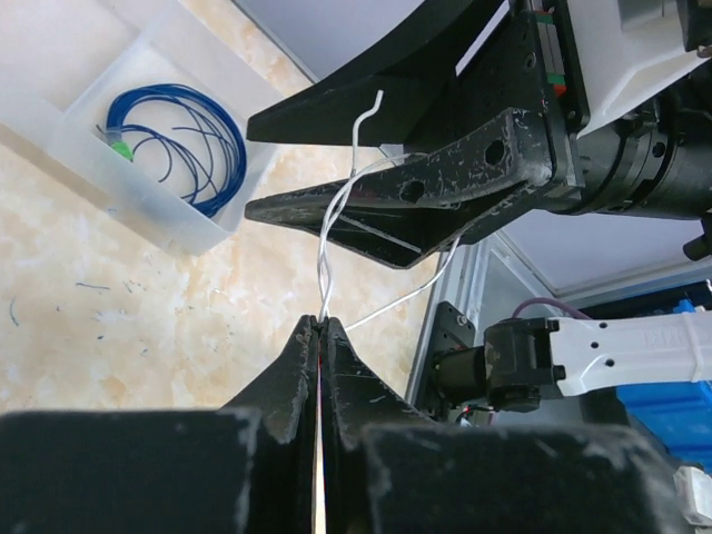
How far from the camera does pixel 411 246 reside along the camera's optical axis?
0.211 m

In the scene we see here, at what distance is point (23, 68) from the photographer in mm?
355

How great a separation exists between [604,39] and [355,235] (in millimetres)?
115

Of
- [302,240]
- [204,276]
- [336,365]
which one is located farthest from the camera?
[302,240]

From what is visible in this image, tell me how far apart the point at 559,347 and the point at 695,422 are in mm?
418

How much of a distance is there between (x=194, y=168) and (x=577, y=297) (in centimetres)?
69.1

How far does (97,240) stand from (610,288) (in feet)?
2.549

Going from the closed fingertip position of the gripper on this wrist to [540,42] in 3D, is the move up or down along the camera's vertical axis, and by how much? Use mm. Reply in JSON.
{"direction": "up", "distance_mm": 90}

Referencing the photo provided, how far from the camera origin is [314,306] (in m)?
0.490

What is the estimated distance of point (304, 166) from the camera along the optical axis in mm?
541

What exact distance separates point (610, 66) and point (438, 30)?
0.060 meters

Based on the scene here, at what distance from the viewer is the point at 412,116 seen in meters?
0.222

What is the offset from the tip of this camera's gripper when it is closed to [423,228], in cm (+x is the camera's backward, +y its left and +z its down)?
(-5.6, -3.9, -3.5)

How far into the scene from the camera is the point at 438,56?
18.6cm

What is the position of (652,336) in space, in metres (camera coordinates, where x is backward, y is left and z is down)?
(-0.434, -0.257, 0.060)

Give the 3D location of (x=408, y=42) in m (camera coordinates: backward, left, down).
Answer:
(-0.184, -0.020, -0.085)

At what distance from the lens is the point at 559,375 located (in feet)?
1.486

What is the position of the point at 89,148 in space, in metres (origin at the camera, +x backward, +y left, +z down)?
(-0.333, 0.193, -0.086)

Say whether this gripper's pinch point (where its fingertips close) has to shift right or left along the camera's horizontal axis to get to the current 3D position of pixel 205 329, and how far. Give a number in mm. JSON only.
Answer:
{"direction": "left", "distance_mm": 117}

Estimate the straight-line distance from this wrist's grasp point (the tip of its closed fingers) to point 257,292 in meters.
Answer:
0.309

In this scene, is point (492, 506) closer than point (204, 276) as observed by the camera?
Yes

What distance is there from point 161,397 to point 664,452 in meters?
0.792

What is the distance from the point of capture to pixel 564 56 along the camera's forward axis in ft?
0.518

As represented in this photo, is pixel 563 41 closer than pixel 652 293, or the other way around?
pixel 563 41

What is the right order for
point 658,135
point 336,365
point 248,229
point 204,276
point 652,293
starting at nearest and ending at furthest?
1. point 336,365
2. point 658,135
3. point 204,276
4. point 248,229
5. point 652,293

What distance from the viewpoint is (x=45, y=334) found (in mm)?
315

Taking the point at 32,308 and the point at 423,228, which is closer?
the point at 423,228
